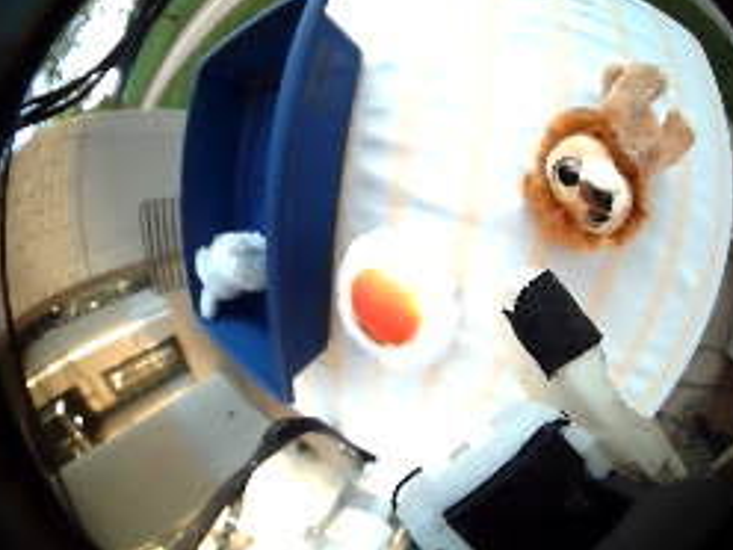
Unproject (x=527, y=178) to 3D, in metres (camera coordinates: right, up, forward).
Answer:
(0.103, 0.062, 0.114)

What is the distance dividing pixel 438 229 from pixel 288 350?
0.18 metres

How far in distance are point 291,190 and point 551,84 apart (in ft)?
0.73

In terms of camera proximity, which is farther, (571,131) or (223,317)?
(223,317)

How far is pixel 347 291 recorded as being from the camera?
174 mm

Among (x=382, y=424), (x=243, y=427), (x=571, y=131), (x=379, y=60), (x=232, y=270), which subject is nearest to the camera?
(x=571, y=131)

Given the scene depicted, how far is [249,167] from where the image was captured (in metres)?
0.29

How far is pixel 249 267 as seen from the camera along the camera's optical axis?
243 millimetres

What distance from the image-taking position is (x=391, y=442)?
12.00 inches

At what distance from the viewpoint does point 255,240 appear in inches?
9.67

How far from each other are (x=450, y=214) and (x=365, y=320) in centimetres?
11.1

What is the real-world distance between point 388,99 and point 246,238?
20.7cm

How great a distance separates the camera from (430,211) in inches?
7.17

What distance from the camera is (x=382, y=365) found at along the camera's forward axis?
0.26 metres

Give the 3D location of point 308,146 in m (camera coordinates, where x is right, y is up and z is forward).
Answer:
(-0.048, 0.101, 0.160)

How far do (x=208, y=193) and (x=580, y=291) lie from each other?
0.45 metres

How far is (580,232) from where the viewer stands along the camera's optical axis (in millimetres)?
98

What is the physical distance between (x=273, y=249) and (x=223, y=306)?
260 mm

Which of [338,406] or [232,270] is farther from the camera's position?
[338,406]

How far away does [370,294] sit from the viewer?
6.31 inches

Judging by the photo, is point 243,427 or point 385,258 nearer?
point 385,258

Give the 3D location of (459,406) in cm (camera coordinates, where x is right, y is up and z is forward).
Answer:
(10.2, -15.2, 22.0)

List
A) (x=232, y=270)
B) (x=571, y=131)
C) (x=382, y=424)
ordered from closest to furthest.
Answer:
(x=571, y=131), (x=232, y=270), (x=382, y=424)
